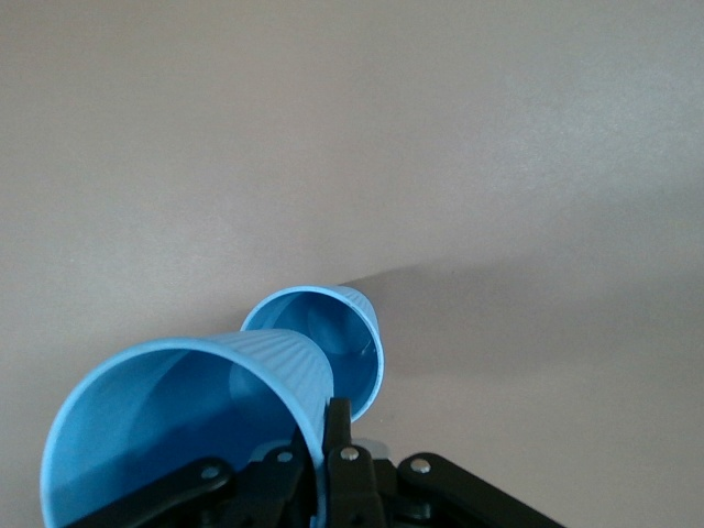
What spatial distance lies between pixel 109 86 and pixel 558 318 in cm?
39.9

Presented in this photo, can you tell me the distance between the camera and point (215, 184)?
339 mm

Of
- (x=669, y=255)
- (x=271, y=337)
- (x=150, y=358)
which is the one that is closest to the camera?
(x=150, y=358)

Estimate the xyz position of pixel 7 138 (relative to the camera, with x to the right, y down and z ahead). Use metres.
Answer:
(-0.296, -0.109, 0.360)

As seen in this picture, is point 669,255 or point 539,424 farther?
point 539,424

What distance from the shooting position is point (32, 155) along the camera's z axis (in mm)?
358

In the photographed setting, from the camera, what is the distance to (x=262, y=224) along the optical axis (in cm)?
33.7

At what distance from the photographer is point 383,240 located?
1.067 ft

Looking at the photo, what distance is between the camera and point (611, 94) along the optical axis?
0.969 feet

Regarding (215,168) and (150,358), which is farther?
(215,168)

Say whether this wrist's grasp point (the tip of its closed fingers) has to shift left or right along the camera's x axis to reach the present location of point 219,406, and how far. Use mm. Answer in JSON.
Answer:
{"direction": "left", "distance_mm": 51}

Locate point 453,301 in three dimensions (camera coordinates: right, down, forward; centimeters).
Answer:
(7.5, 2.8, 32.4)

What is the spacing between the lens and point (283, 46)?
32.3cm

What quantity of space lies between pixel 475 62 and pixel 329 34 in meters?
0.11

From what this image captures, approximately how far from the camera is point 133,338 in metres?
0.36

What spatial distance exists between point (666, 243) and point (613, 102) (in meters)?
0.11

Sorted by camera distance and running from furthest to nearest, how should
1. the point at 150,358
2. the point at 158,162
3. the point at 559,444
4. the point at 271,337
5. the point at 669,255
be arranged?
the point at 158,162 → the point at 559,444 → the point at 669,255 → the point at 271,337 → the point at 150,358

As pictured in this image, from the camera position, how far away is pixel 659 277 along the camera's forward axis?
11.85 inches

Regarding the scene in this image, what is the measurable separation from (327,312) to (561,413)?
0.19 meters

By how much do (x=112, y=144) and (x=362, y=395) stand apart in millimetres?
285

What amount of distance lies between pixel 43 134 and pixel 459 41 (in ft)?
1.14

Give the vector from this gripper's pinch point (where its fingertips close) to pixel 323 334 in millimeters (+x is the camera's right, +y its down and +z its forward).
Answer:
(-12, -8, 156)

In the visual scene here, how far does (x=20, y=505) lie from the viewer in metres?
0.39

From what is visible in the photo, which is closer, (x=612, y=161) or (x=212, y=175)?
(x=612, y=161)

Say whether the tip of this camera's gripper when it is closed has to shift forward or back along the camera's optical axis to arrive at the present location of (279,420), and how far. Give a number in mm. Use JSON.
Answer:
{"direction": "forward", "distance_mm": 42}

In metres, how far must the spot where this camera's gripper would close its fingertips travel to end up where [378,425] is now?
0.19

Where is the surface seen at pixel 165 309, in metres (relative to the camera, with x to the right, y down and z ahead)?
(-0.158, 0.037, 0.354)
